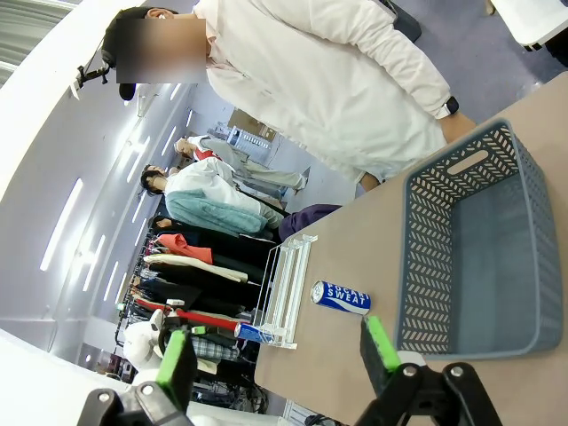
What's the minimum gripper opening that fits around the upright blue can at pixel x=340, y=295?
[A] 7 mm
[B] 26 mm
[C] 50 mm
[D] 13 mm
[C]
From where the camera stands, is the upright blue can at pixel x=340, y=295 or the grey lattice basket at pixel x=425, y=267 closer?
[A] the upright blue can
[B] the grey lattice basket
[B]
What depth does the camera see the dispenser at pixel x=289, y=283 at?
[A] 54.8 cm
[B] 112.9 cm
[B]
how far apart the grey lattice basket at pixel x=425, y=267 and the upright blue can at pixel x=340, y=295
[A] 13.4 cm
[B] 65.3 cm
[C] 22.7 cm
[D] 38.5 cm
[C]
